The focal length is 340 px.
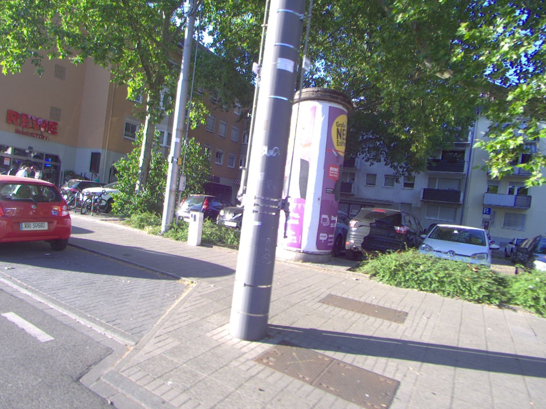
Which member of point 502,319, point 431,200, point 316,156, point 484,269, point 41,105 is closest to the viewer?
point 502,319

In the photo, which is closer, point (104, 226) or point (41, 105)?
point (104, 226)

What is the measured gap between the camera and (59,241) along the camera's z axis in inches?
275

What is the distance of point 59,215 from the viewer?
672 cm

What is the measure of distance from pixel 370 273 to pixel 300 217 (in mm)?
2005

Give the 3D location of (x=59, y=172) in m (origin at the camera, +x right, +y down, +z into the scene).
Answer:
(-15.19, -2.22, 23.37)

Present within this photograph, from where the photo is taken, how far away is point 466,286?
257 inches

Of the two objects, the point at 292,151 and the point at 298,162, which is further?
the point at 298,162

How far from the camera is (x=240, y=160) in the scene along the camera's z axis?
37170 mm

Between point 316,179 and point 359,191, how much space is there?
103 ft

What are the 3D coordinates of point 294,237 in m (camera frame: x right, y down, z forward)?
(0.51, 0.78, 8.26)

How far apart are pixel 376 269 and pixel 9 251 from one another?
7648 millimetres

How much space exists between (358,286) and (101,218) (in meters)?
10.2

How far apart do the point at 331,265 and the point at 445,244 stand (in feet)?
9.92

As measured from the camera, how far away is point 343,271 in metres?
7.58

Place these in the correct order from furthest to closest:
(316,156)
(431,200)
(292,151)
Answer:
(431,200), (316,156), (292,151)

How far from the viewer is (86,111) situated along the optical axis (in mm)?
23957

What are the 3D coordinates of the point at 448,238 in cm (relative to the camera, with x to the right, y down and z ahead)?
(529, 99, 1043)

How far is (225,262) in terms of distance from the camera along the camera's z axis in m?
7.53

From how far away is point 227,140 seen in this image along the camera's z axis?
3498 cm

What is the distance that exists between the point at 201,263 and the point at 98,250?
2.41 metres

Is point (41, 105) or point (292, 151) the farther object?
point (41, 105)

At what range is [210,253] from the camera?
8375mm
